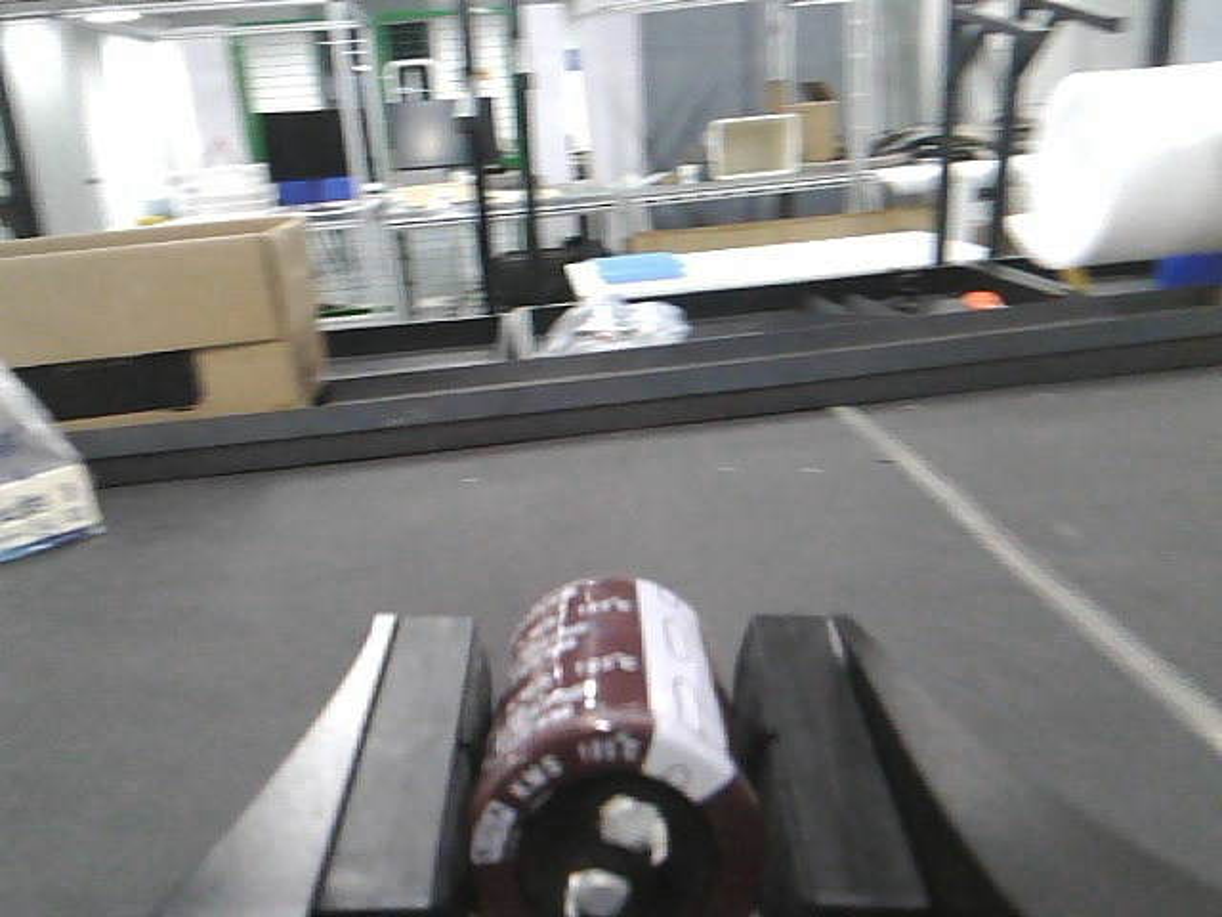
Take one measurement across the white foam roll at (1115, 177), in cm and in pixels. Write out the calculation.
Real size ~ 30.7 cm
Opposite edges: (1108, 70), (1122, 261)
Size in the image = sqrt((1122 - 1108)**2 + (261 - 70)**2) = 192 px
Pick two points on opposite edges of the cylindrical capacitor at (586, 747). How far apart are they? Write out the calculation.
Real size ~ 2.4 cm
Opposite edges: (487, 747), (728, 747)
Size in the image = 728 - 487 = 241 px
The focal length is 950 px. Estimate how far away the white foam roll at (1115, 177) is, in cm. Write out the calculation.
Distance from the camera = focal length * real size / size in the image = 950 * 30.7 / 192 = 151.9 cm
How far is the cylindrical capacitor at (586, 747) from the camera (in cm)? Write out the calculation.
Distance from the camera = focal length * real size / size in the image = 950 * 2.4 / 241 = 9.5 cm
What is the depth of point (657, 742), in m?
0.092
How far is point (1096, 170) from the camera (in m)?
1.576
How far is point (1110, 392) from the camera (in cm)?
118.8
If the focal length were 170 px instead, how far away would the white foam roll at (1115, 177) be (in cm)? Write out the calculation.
Distance from the camera = focal length * real size / size in the image = 170 * 30.7 / 192 = 27.2 cm
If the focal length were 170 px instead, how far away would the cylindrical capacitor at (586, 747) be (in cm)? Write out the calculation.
Distance from the camera = focal length * real size / size in the image = 170 * 2.4 / 241 = 1.7 cm
